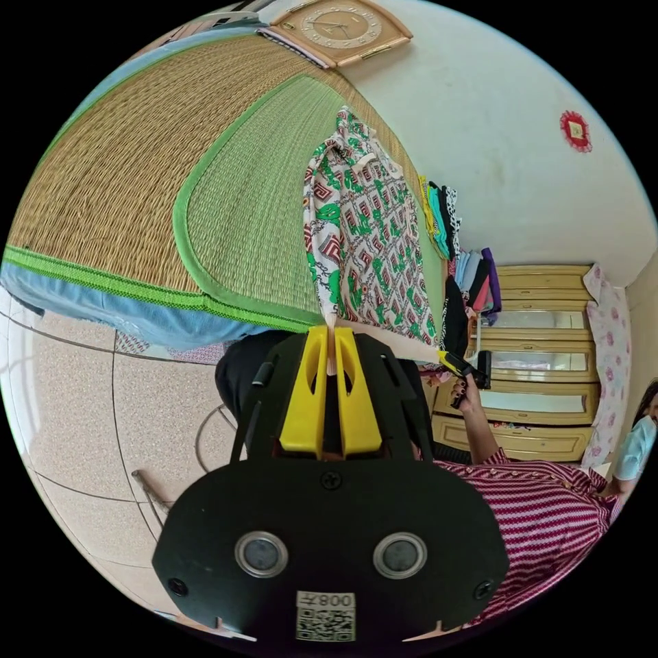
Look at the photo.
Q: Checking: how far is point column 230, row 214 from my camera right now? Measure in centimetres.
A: about 20.2 centimetres
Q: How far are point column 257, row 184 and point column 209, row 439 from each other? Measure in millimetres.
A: about 1000 millimetres
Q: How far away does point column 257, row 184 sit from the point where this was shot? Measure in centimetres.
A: about 22.7 centimetres
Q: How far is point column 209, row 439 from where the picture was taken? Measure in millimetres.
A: about 720 millimetres
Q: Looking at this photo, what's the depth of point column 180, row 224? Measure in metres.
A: about 0.156 metres
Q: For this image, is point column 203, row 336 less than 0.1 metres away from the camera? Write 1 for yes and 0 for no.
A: 0
